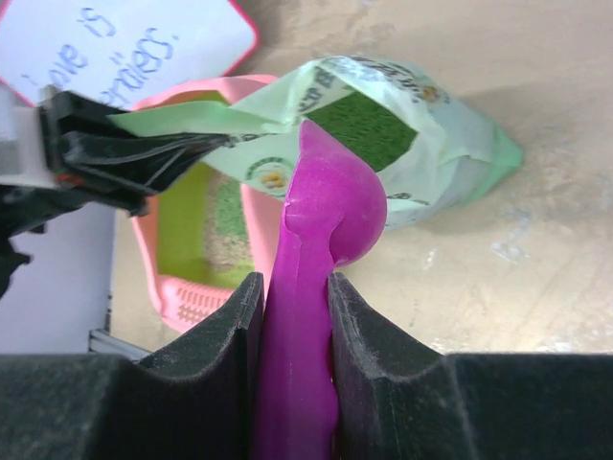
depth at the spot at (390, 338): 0.086 m
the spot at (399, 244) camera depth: 0.513 m
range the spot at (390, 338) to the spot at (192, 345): 0.040 m
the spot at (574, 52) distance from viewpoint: 0.419 m
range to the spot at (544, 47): 0.435 m
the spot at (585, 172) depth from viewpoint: 0.409 m
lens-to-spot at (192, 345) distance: 0.081 m
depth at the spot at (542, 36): 0.436 m
